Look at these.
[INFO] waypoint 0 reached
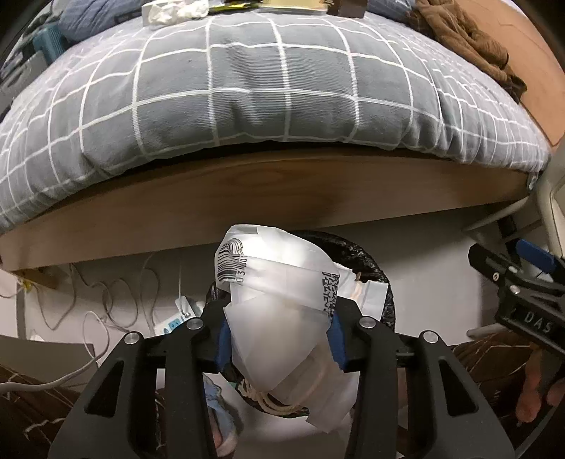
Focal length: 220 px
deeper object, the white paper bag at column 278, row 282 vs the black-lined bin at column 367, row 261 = the black-lined bin
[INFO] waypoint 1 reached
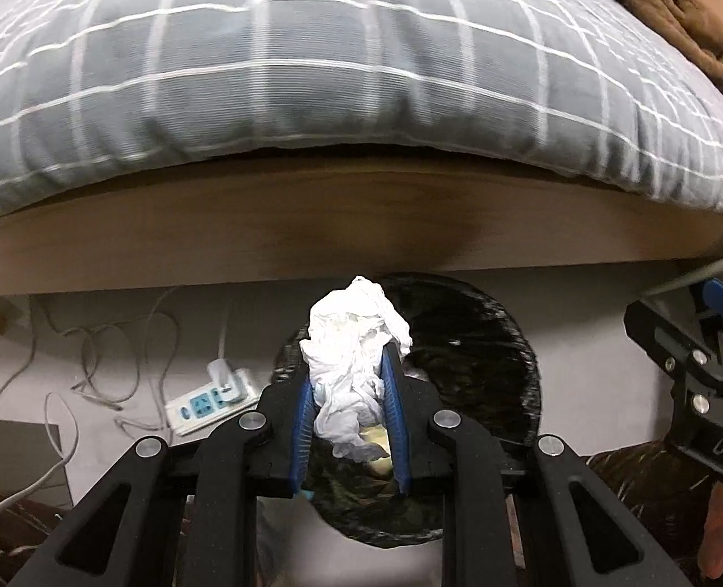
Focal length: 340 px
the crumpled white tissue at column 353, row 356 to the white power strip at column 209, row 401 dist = 47.7 cm
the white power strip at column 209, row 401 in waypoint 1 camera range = 49.1 cm
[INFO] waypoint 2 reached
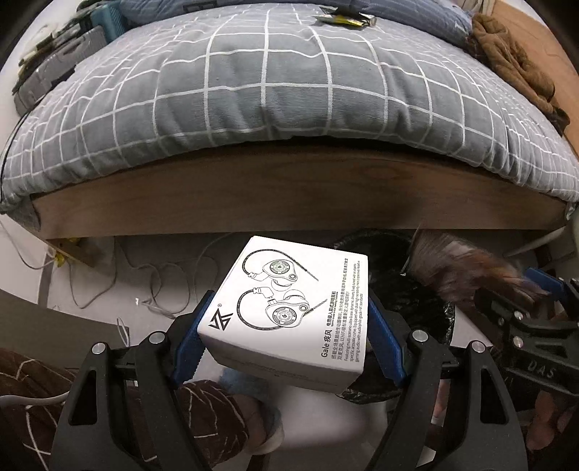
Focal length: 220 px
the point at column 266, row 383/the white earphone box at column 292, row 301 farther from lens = the point at column 266, row 383
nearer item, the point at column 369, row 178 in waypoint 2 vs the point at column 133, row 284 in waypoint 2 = the point at column 369, row 178 in waypoint 2
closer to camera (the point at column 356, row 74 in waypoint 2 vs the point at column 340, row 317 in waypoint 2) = the point at column 340, row 317 in waypoint 2
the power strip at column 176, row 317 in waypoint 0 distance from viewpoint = 46.9 cm
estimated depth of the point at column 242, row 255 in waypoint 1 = 27.9 cm
